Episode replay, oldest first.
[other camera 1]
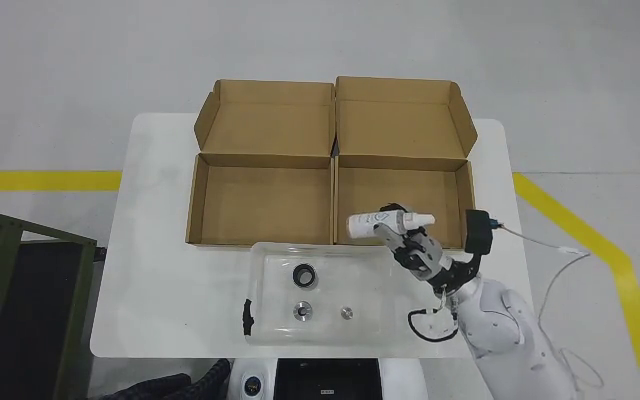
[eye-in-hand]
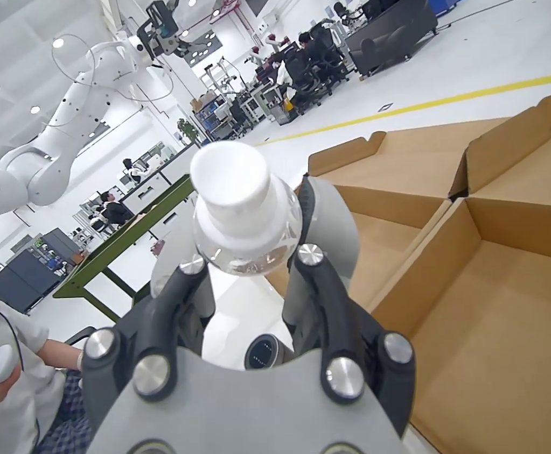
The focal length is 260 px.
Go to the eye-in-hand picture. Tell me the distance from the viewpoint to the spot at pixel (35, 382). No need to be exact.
It's 61 centimeters away.
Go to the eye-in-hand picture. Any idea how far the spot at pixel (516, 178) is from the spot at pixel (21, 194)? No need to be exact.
Just about 78 centimeters.
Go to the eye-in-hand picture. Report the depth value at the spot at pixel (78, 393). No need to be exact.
68 centimeters or so.
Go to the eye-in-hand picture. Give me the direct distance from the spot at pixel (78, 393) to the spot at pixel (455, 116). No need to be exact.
Looks like 224 centimeters.
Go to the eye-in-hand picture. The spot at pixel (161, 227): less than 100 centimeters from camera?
Nope
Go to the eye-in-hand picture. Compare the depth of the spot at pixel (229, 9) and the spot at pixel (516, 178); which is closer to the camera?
The spot at pixel (516, 178), I think.
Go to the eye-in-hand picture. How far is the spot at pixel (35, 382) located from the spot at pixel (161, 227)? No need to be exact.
Around 154 centimeters, point to point.
